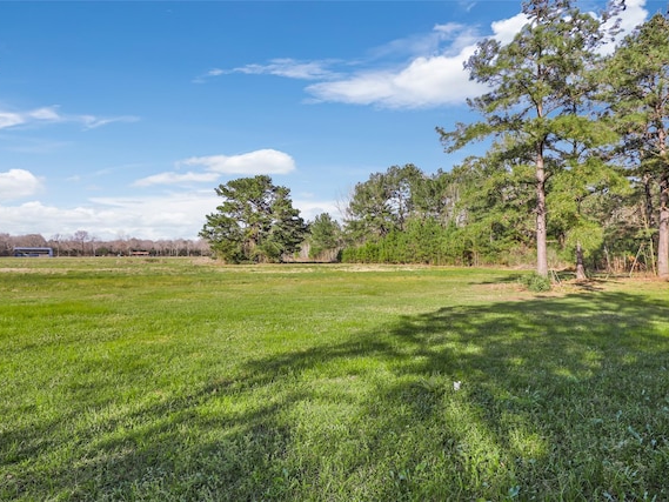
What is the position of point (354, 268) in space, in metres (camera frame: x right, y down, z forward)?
(1.97, 1.73, 38.10)

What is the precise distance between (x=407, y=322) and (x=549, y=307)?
5.17 m

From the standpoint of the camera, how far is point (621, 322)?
8.03 m

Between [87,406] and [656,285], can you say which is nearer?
[87,406]

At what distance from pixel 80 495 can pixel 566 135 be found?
59.0 ft

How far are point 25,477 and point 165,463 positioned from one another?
0.83m

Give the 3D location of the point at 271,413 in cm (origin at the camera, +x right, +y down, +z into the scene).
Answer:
(-56, 143, 343)

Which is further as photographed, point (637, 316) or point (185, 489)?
point (637, 316)

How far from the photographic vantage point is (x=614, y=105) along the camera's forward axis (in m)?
17.7

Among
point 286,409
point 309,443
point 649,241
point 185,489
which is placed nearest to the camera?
point 185,489

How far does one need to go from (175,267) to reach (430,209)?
33186mm

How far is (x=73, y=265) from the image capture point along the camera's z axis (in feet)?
148

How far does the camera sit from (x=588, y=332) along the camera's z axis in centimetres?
707

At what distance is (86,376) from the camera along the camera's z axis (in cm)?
458

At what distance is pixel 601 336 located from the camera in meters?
6.65

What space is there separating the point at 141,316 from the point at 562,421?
8.74 metres

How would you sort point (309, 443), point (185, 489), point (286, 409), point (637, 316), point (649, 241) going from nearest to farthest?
point (185, 489), point (309, 443), point (286, 409), point (637, 316), point (649, 241)

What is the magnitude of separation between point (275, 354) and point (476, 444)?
10.9ft

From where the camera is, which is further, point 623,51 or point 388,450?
point 623,51

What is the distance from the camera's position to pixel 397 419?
10.7 ft

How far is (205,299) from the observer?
13.2m

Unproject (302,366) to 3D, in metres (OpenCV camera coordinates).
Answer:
(-0.40, 1.45, 4.92)

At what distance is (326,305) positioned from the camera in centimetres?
1137
